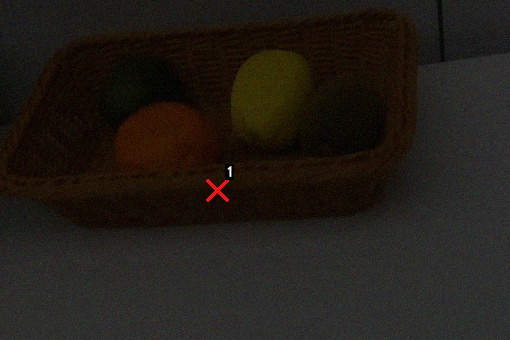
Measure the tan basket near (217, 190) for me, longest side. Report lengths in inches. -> I'd guess 11.3 inches.
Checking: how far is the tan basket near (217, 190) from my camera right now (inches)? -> 19.6 inches or so.
